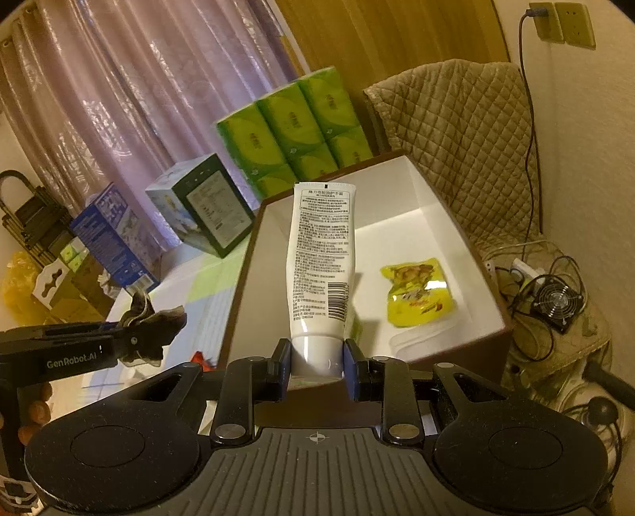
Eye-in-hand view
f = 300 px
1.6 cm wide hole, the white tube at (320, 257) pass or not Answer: no
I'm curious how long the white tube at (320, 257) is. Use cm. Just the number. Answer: 9.3
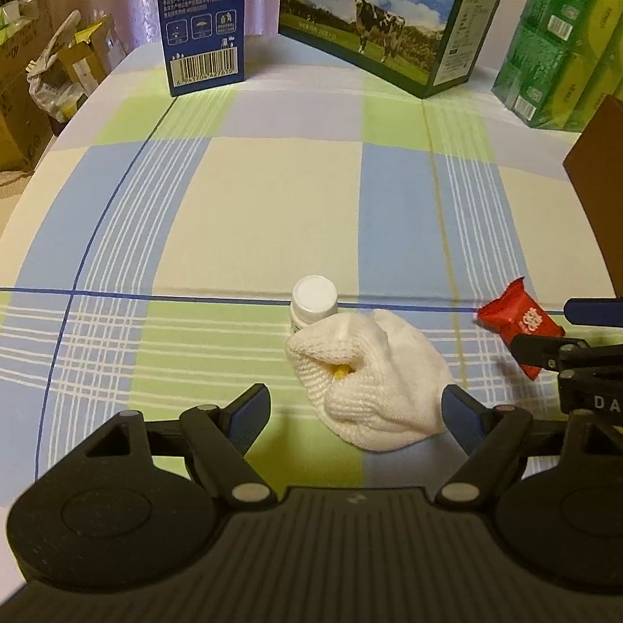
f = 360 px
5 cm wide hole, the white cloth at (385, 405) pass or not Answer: no
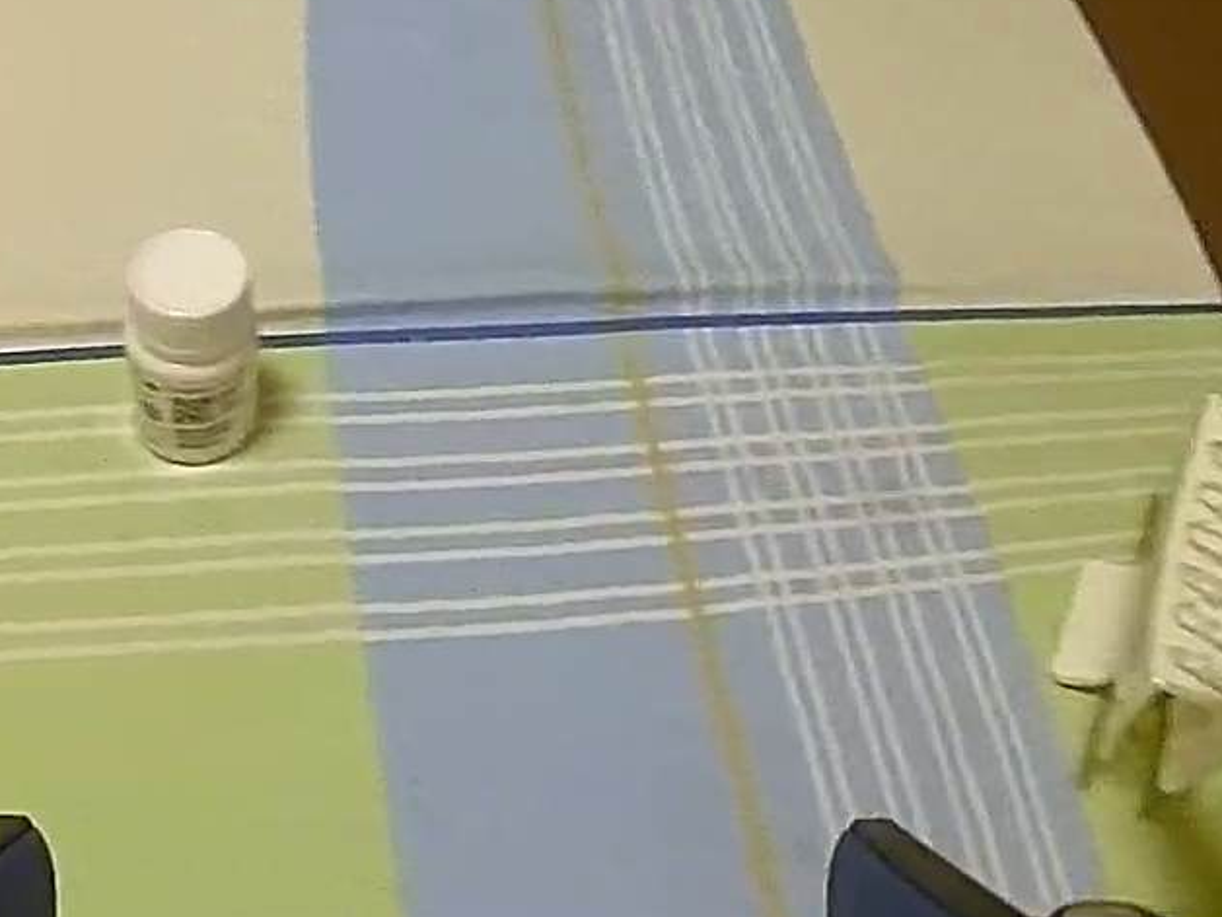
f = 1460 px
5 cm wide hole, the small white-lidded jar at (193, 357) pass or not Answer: yes
